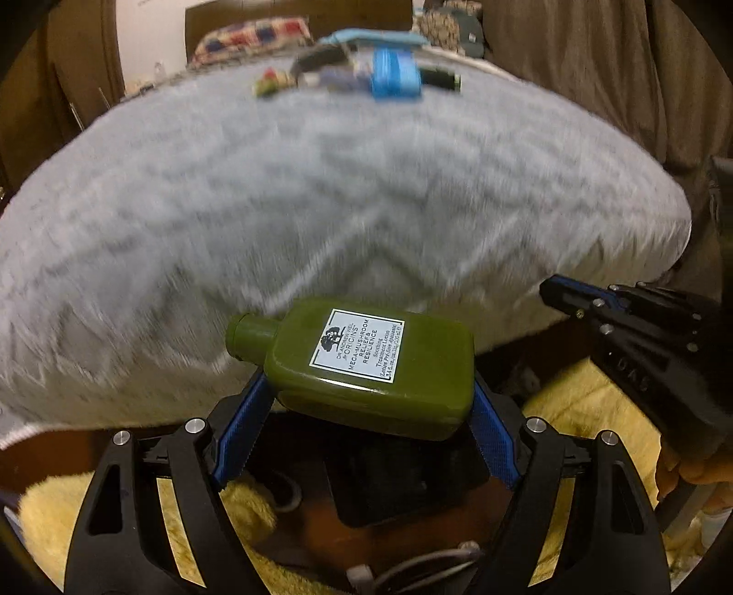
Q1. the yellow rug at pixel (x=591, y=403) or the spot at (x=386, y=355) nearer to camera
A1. The spot at (x=386, y=355)

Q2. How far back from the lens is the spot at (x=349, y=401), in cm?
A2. Approx. 8.8 centimeters

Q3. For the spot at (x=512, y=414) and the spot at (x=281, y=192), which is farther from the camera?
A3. The spot at (x=281, y=192)

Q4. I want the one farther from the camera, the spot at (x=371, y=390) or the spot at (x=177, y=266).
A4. The spot at (x=177, y=266)

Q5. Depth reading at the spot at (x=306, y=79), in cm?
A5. Approx. 24.2 centimeters

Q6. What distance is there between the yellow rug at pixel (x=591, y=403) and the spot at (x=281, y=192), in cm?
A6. Approx. 43.4 centimeters

